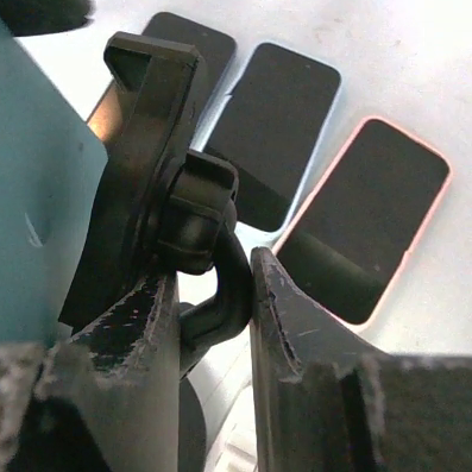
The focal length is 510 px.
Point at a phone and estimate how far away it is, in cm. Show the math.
Location: (346, 243)
Edge pixels: (315, 187), (410, 249)
Size in pixels = √((410 − 315)² + (249 − 187)²) = 113 px
Real size ≈ 7.4 cm
Distance = focal length × real size / size in pixels = 510 × 7.4 / 113 = 33.4 cm
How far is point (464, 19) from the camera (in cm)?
43.5
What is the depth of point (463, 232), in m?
0.355
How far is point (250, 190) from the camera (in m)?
0.340
